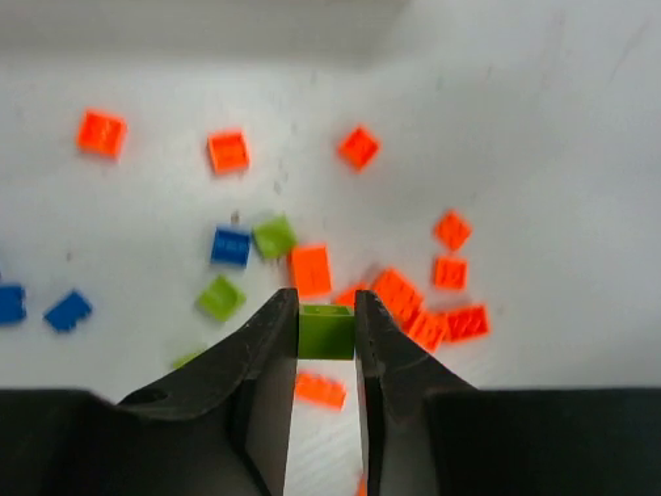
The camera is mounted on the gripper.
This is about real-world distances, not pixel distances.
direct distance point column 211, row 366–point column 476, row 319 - 186 mm.
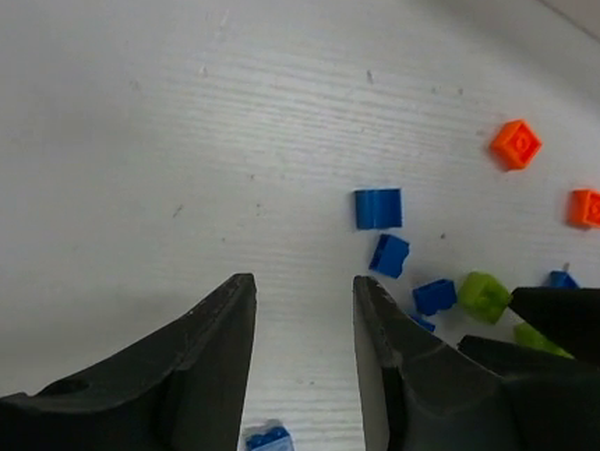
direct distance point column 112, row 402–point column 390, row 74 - 185 mm.
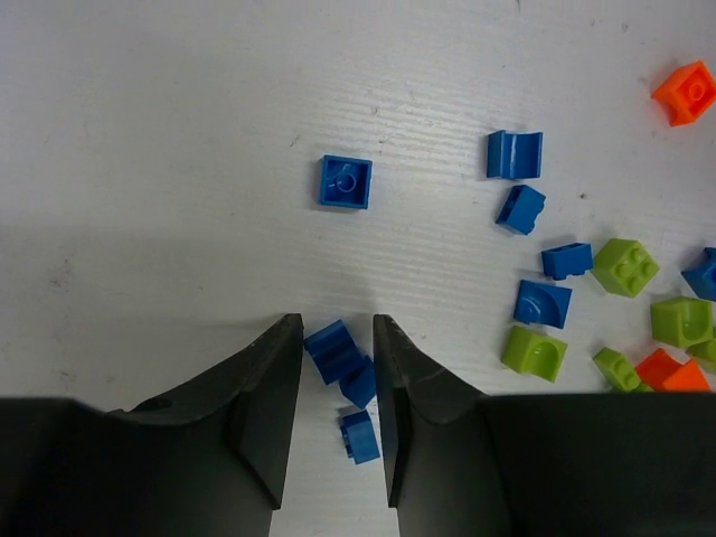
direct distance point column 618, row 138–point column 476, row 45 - 66 mm.
